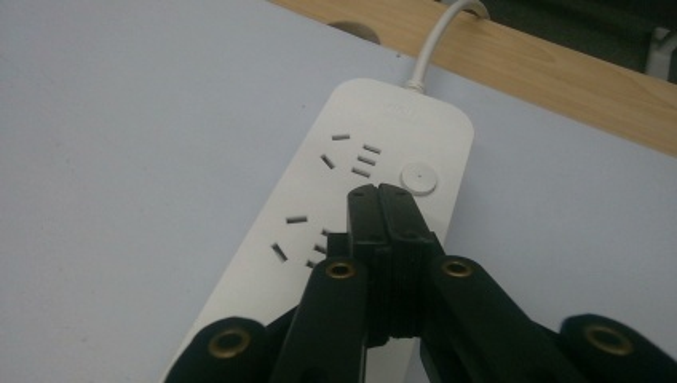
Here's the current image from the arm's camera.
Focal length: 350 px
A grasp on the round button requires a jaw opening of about 0.5 in.
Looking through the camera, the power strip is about 5.7 in away.
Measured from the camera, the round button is 5.3 in away.
